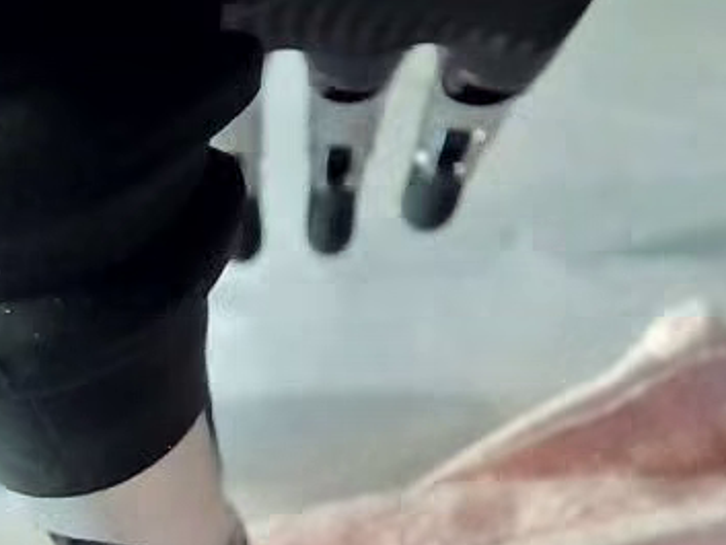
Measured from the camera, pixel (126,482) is 2.9 in away.
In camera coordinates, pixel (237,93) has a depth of 2.4 in.
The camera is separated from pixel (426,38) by 3.7 in.
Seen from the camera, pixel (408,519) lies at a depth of 7.2 in.
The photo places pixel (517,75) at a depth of 4.5 in.
